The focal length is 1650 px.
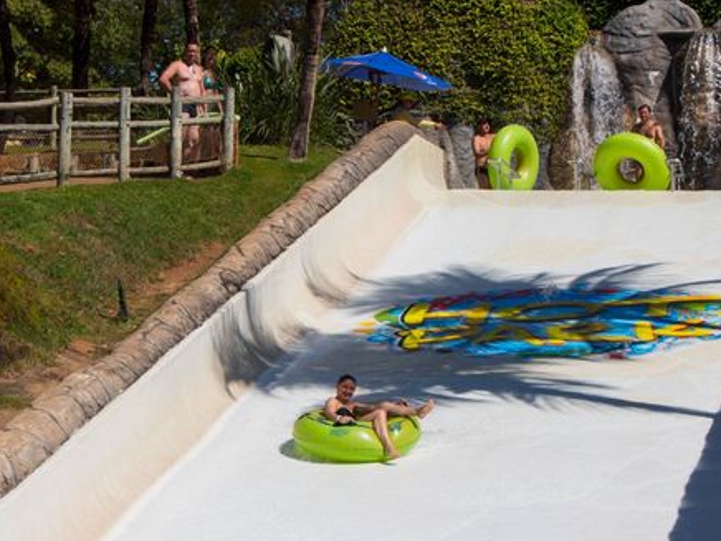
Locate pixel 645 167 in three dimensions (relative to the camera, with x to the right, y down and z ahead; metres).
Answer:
(4.28, -1.54, 25.04)

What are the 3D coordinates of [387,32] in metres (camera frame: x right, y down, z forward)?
(0.57, -4.99, 34.73)

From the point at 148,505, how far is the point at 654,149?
13386 mm

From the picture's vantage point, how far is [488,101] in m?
34.2

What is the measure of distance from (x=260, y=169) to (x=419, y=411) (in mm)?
9242

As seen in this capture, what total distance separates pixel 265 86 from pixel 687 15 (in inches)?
462

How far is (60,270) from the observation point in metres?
17.3

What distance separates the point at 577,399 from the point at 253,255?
4614mm

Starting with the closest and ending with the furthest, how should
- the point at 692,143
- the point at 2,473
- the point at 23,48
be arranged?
the point at 2,473 < the point at 692,143 < the point at 23,48

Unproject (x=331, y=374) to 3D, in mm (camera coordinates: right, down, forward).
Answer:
(-295, 1061, 16837)

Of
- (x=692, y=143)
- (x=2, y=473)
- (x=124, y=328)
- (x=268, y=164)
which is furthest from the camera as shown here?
(x=692, y=143)

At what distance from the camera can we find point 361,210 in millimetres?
21967

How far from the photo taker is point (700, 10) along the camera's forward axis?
37.9m

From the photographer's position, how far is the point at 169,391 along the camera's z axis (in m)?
15.2

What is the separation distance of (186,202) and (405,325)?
13.0ft

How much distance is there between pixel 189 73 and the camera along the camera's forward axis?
2385 cm

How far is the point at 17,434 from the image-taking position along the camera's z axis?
12877 mm

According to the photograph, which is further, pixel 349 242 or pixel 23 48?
pixel 23 48

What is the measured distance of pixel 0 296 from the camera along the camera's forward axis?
1593 centimetres

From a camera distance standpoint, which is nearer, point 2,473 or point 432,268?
point 2,473

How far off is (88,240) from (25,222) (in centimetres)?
76

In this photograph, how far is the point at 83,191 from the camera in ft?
65.3

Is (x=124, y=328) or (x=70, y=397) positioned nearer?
(x=70, y=397)
